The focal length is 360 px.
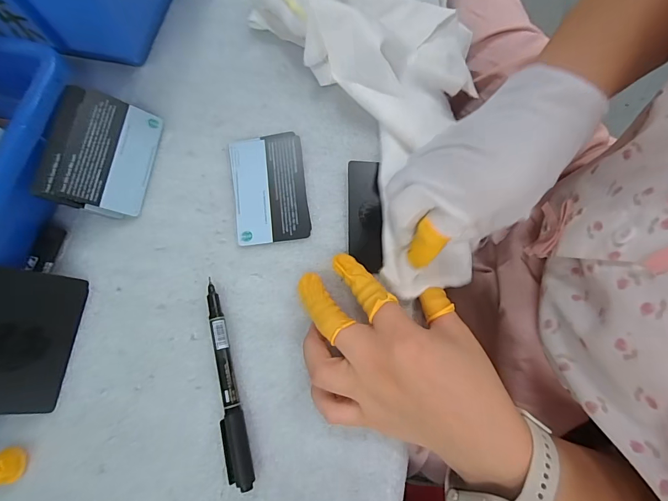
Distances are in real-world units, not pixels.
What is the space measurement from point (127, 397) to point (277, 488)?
0.116 m

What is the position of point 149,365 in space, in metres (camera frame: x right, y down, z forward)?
(-0.125, 0.078, 0.247)

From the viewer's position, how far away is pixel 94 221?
275 millimetres

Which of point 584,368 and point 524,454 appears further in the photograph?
point 584,368

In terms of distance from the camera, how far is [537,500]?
7.42 inches

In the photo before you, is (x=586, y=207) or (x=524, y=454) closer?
(x=524, y=454)

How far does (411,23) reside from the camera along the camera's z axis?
11.77 inches

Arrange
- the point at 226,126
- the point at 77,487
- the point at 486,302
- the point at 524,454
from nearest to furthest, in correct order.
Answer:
the point at 524,454
the point at 77,487
the point at 226,126
the point at 486,302

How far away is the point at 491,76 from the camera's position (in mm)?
399

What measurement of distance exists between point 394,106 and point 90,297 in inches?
10.42

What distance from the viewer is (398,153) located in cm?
26.9

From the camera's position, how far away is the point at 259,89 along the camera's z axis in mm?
303

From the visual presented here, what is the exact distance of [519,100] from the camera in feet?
0.719

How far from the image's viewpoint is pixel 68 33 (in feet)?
0.922

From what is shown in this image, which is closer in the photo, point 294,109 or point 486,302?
point 294,109

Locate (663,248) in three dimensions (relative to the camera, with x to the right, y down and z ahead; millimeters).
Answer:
(176, -1, 194)

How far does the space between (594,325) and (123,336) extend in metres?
0.308

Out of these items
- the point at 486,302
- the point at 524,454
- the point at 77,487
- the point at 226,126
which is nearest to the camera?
the point at 524,454

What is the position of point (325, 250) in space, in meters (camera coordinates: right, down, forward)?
(-0.006, 0.000, 0.267)

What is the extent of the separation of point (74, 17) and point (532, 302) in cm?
42.1

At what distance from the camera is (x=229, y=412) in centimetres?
22.8

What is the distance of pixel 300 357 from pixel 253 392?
3.8 cm

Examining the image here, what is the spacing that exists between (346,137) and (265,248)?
0.108 metres
